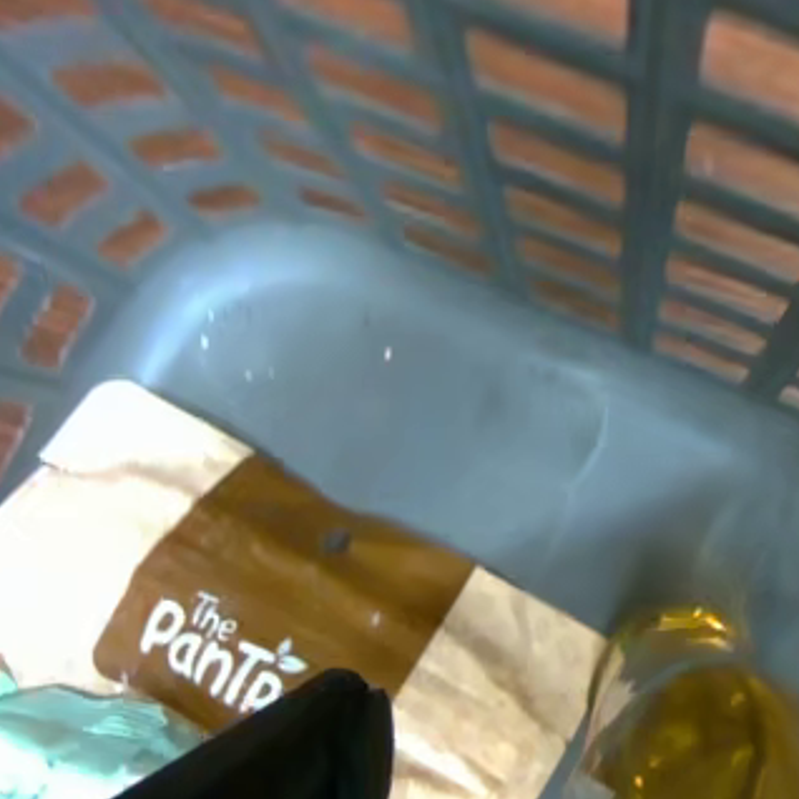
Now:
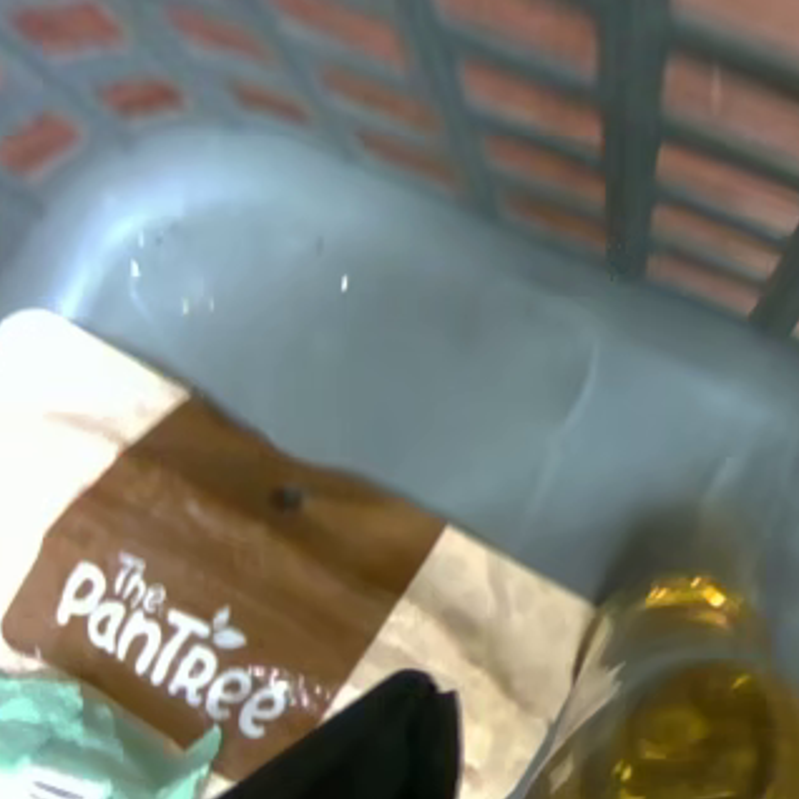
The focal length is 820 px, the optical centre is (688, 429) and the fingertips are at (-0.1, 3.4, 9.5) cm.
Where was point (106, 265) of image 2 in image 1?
[181, 339]
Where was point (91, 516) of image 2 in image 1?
[171, 558]
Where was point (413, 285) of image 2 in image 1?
[448, 354]
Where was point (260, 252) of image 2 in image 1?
[314, 324]
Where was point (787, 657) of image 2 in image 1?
[778, 674]
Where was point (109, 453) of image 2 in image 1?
[185, 503]
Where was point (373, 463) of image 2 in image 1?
[411, 511]
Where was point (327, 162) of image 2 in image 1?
[376, 247]
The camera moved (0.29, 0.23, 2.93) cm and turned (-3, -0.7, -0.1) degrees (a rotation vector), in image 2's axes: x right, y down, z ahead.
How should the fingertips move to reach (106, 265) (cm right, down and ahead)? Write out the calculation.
In image 1: (181, 339)
Lens distortion: small
Without the rotation = (181, 339) rotated by (3, 0.7, 0.1) degrees = (191, 295)
Parallax in x = 191 - 106 = 85 px
Pixels from centre = 191 - 688 = -497 px
Depth = (focal length · move right - pixels from centre · move ahead) / parallax = (820 · 0.29 - (-497) · 2.93) / 85 = (237.8 - (-1456.21)) / 85 = 1694.01 / 85 = 19.9 cm
Right of the camera ≈ -14.3 cm
Down from the camera ≈ -4.1 cm
Offset = (right, down, depth) - fingertips = (-14.3, -4.1, 19.9) - (-0.1, 3.4, 9.5) = (-14.2, -7.5, 10.4) cm
Between the fingers? no
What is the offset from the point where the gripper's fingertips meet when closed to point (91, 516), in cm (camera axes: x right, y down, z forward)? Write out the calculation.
In image 1: (171, 558)
Lens distortion: small
Without the rotation = (171, 558) rotated by (3, 0.7, 0.1) degrees = (188, 513)
Parallax in x = 188 - 91 = 97 px
Pixels from centre = 188 - 688 = -500 px
Depth = (focal length · move right - pixels from centre · move ahead) / parallax = (820 · 0.29 - (-500) · 2.93) / 97 = (237.8 - (-1465)) / 97 = 1702.8 / 97 = 17.6 cm
Right of the camera ≈ -13.0 cm
Down from the camera ≈ 1.9 cm
Offset = (right, down, depth) - fingertips = (-13.0, 1.9, 17.6) - (-0.1, 3.4, 9.5) = (-12.9, -1.5, 8.1) cm
Between the fingers? no
